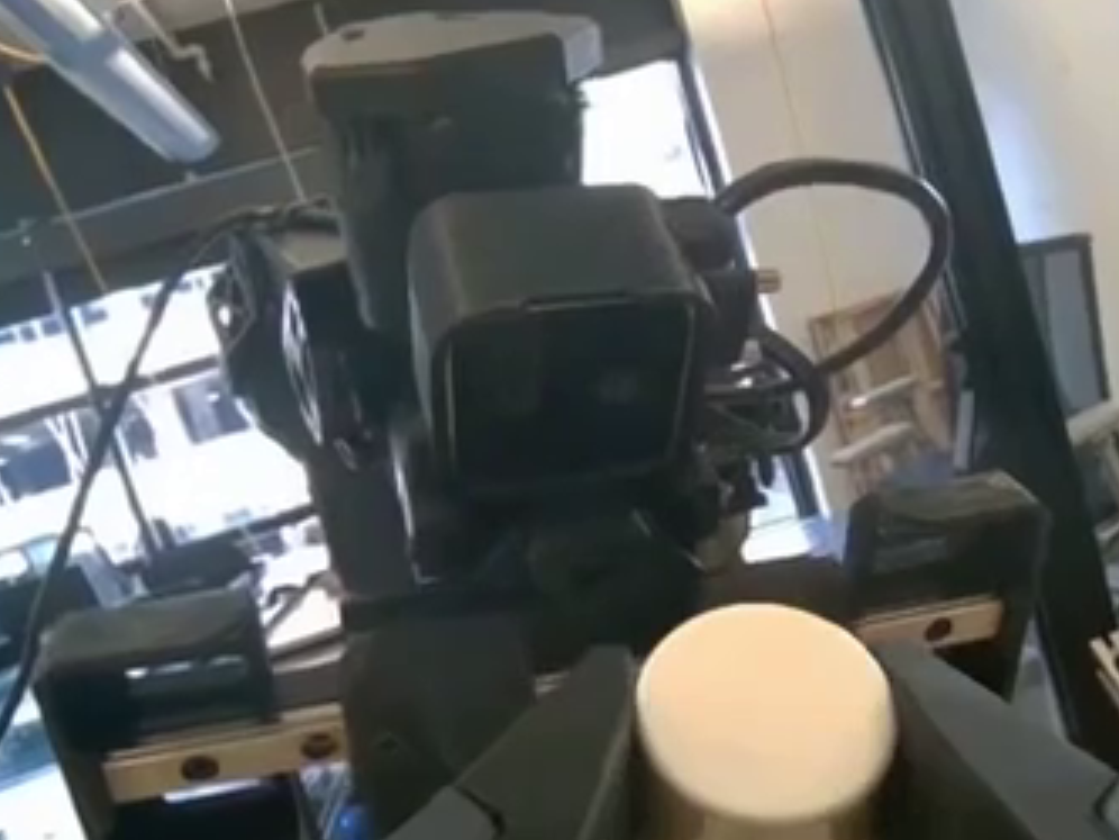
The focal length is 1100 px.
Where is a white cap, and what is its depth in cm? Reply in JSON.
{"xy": [766, 730], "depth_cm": 9.0}
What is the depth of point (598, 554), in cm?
20.3
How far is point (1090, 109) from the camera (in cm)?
431.2
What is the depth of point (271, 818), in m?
0.203
